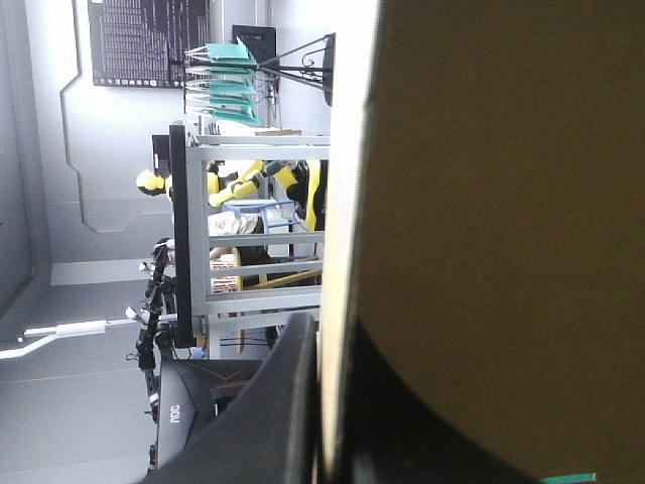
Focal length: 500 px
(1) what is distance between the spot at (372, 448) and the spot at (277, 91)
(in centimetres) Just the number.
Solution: 457
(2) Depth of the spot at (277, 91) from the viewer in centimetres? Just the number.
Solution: 447
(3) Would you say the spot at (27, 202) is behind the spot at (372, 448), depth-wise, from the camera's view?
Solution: Yes
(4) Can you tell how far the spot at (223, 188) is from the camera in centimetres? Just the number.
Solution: 340
